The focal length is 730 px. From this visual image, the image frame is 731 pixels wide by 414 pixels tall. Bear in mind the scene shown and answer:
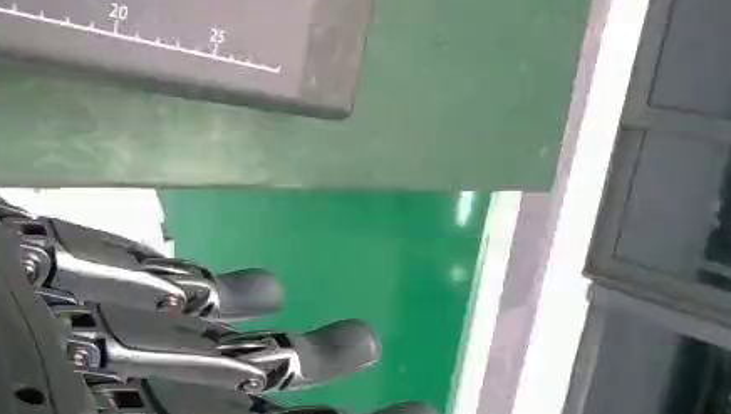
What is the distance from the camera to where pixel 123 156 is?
321mm

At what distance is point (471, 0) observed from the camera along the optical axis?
490mm

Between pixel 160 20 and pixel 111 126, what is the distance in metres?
0.059

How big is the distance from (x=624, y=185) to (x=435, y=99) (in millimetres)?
1897

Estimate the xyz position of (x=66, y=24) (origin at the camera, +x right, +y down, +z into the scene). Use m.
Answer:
(-0.105, -0.064, 0.250)

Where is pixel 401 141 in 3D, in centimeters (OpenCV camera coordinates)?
(2.3, -4.2, 46.9)

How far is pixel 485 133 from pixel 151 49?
0.317m

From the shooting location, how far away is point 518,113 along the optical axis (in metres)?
0.575

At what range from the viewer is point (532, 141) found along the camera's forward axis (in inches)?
23.74

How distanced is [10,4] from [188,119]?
11.6 cm

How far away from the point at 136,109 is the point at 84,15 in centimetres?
6.9

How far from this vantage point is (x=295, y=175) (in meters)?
0.404

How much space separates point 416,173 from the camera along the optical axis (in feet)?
1.608

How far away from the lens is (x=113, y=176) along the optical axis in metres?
0.320

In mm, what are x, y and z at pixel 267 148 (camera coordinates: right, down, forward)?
(-52, -31, 383)

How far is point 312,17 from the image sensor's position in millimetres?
339

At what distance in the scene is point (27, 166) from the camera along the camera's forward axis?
28.9cm
